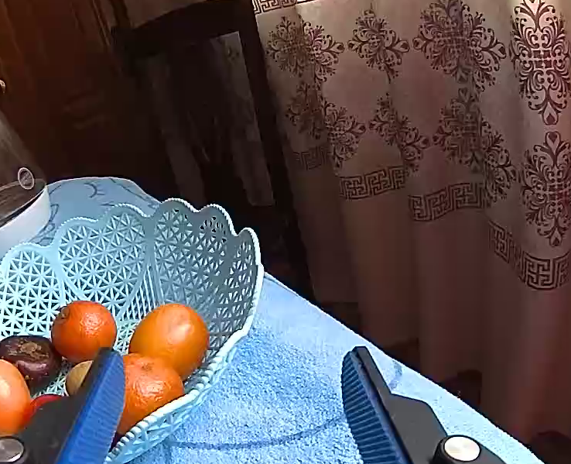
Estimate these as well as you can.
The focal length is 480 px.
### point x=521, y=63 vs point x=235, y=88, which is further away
point x=235, y=88

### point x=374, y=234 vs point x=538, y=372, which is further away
point x=374, y=234

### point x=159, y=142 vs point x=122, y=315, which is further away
point x=159, y=142

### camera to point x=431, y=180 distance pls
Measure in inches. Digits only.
31.1

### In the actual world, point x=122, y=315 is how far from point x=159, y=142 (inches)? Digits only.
42.4

